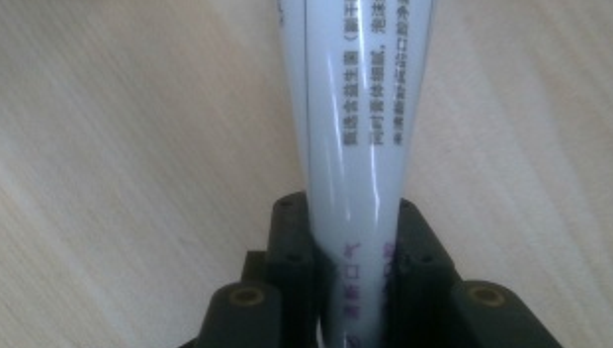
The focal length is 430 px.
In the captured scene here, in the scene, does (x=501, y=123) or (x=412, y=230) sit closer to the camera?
(x=412, y=230)

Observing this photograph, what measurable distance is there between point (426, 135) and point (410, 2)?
0.185 feet

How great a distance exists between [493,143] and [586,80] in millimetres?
30

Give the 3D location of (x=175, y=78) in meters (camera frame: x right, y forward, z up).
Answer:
(-0.037, 0.120, 0.027)

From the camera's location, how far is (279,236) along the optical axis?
0.081 meters

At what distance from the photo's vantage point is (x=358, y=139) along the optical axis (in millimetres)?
74

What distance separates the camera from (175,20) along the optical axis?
0.119 metres

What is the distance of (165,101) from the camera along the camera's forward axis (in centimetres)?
12.1

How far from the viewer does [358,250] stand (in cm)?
7.8

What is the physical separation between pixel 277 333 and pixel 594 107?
11.0 cm

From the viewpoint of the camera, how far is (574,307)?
0.124 meters

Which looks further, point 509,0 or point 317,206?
point 509,0

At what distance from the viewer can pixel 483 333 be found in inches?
2.36

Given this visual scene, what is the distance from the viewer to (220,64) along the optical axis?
0.120 metres

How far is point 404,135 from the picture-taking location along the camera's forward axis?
76 millimetres

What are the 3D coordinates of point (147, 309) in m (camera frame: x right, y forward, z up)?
(-0.048, 0.126, -0.041)

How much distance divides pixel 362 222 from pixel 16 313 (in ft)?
0.380

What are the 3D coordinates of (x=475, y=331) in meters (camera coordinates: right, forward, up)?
(0.024, 0.060, -0.022)

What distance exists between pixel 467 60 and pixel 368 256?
0.226 feet

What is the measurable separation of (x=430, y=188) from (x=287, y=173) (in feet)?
0.132

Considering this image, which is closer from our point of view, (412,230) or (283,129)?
(412,230)
